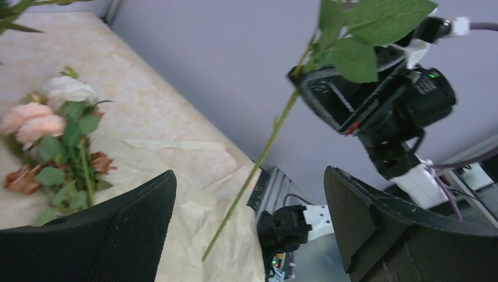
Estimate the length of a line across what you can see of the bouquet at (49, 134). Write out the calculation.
Real size ≈ 18.8 cm
Opposite edges: (25, 101), (94, 193)
Apparent size = √((94 − 25)² + (193 − 101)²) = 115 px
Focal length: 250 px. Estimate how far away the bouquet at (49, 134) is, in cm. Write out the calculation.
Distance from the camera = focal length × real size / apparent size = 250 × 18.8 / 115 = 40.9 cm
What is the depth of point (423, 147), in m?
0.75
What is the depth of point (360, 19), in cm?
19.9
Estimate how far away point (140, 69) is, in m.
0.73
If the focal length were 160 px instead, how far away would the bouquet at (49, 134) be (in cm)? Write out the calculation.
Distance from the camera = focal length × real size / apparent size = 160 × 18.8 / 115 = 26.2 cm
